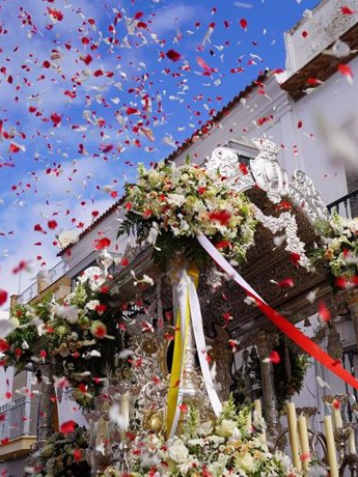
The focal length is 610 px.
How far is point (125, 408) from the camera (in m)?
4.699
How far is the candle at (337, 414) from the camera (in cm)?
491.8
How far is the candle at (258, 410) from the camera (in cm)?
504.3
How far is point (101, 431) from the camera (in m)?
5.461
